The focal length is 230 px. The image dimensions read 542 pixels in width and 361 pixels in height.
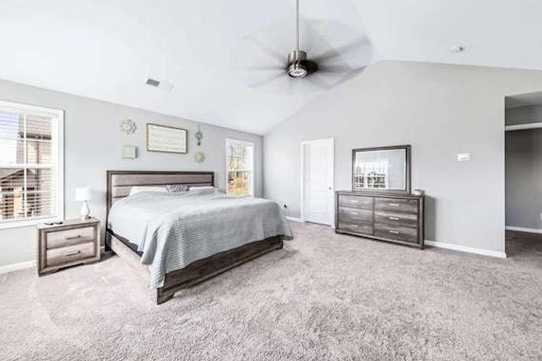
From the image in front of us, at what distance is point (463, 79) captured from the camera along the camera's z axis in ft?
11.6

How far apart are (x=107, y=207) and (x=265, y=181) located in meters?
3.76

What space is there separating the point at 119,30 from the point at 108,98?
4.79 feet

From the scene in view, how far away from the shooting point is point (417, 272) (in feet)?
9.47

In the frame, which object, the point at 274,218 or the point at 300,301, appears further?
the point at 274,218

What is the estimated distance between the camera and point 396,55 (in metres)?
3.78

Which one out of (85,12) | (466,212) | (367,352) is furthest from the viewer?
(466,212)

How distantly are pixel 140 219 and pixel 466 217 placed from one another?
467cm

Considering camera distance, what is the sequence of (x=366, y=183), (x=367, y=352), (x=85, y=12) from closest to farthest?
(x=367, y=352) → (x=85, y=12) → (x=366, y=183)

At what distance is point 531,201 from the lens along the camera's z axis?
15.0 ft

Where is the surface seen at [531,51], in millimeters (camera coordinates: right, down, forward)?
(3007, -1489, 2603)

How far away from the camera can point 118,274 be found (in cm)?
289

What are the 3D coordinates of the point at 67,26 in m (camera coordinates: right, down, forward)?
(-2.07, -1.58, 2.36)

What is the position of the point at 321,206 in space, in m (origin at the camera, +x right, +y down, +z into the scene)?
(1.20, 0.60, 5.55)

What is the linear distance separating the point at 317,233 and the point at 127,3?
442 cm

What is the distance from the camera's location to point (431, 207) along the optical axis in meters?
3.93

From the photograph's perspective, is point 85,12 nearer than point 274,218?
Yes

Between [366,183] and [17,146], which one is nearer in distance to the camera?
[17,146]

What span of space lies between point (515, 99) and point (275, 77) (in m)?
3.65

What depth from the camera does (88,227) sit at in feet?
10.5

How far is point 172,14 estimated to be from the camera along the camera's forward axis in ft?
8.19

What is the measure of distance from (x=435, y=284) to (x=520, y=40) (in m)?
2.82

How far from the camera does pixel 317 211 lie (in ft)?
18.5
